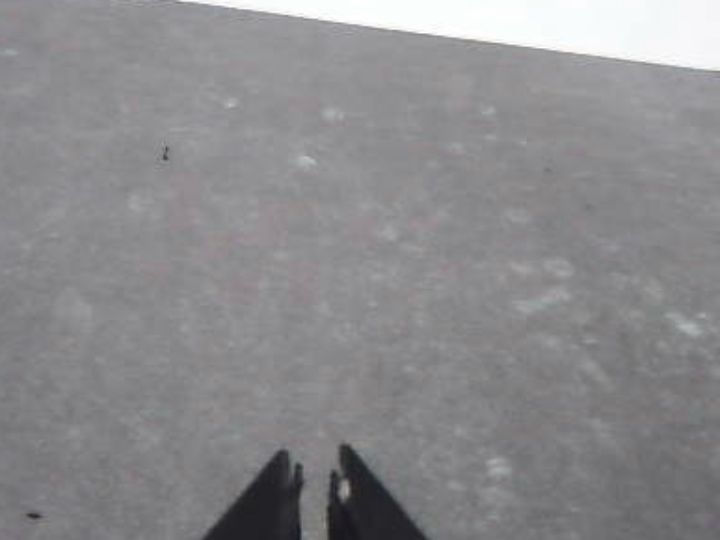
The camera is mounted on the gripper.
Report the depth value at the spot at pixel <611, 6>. 73.0 cm
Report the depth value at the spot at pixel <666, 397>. 35.2 cm
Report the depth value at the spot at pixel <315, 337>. 34.3 cm
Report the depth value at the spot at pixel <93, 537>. 24.3 cm
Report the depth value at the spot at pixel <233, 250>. 38.9 cm
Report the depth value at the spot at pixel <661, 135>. 61.0 cm
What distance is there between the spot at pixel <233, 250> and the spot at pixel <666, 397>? 19.6 cm
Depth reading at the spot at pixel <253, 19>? 69.2 cm
